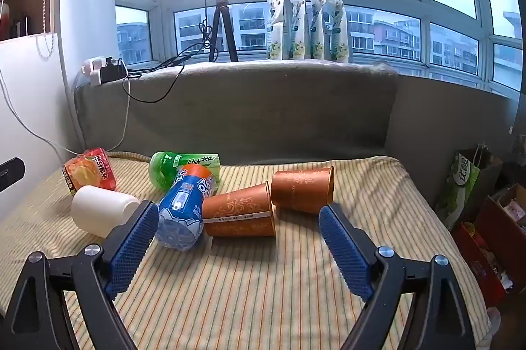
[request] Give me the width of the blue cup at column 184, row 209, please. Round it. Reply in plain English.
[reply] The width of the blue cup at column 184, row 209 is 5 centimeters.
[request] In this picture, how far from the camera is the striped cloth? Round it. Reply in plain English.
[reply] The camera sees the striped cloth at a depth of 19 centimeters.
